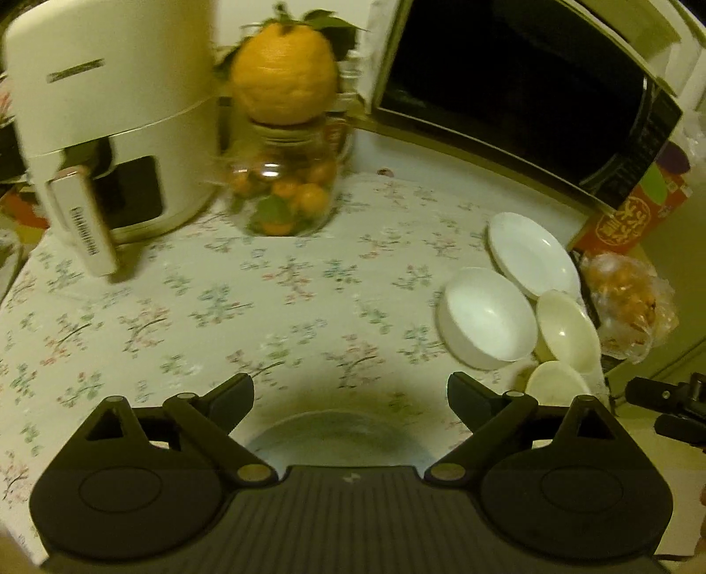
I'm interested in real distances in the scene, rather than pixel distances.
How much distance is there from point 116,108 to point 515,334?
0.446 metres

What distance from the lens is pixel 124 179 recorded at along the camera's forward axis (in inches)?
9.48

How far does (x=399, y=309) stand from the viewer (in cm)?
33.8

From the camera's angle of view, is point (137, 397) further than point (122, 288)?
No

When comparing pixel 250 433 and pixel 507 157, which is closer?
pixel 250 433

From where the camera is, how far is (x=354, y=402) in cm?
27.0

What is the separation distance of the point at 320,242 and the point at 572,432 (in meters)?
0.324

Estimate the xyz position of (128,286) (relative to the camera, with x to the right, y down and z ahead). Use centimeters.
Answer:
(-22.3, -1.3, 27.7)

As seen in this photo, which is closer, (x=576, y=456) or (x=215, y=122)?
(x=576, y=456)

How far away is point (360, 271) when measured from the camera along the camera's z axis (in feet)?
1.158

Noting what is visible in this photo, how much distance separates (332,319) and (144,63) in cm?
29.2

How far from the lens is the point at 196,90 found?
0.778 feet

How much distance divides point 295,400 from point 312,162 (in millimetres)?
246

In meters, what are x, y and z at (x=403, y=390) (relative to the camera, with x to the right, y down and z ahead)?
(0.050, 0.083, 0.287)

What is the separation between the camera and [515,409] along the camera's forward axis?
83 mm

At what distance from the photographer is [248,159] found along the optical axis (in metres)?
0.302

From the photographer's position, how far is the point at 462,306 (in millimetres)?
352
